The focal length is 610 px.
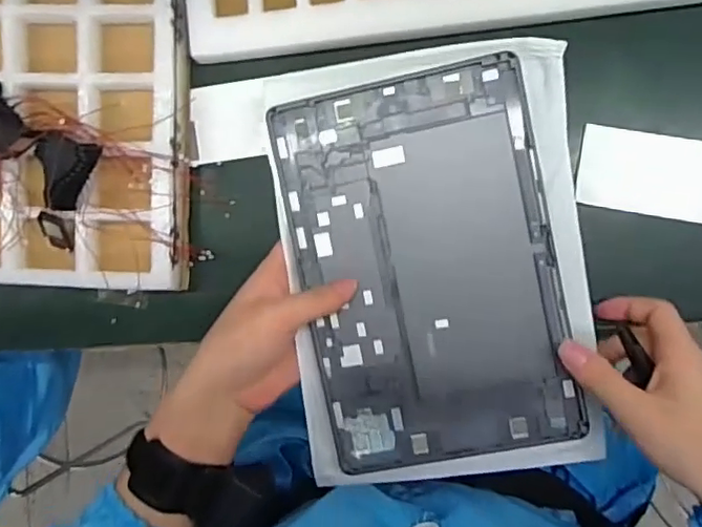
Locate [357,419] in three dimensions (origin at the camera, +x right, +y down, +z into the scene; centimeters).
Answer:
(0.4, 10.7, 42.0)

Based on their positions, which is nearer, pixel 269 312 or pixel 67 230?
pixel 269 312

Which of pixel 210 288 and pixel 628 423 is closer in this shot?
pixel 628 423

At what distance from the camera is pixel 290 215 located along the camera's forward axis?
414 millimetres

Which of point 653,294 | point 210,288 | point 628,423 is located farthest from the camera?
point 210,288

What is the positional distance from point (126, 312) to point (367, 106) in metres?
0.244

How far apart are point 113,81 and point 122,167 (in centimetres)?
6.7

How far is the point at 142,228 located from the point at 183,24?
149 millimetres

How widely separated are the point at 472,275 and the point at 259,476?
0.192 meters

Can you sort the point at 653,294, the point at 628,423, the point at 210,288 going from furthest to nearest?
the point at 210,288, the point at 653,294, the point at 628,423

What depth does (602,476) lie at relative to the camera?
0.545m

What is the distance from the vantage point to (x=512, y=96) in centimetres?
39.4

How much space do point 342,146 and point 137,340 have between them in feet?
0.720

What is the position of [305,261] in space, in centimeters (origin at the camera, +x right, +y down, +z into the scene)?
(-3.1, -0.1, 41.6)

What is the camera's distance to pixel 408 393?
415 mm

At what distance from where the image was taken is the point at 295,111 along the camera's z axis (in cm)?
40.8

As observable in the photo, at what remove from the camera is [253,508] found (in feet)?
1.201

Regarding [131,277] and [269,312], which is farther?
[131,277]

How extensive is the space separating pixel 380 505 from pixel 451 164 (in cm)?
22.9

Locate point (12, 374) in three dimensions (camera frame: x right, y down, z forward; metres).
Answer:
(-0.373, 0.122, 0.658)

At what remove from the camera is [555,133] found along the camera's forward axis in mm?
414

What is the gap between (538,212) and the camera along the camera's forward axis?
0.399 metres

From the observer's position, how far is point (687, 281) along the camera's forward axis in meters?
0.424
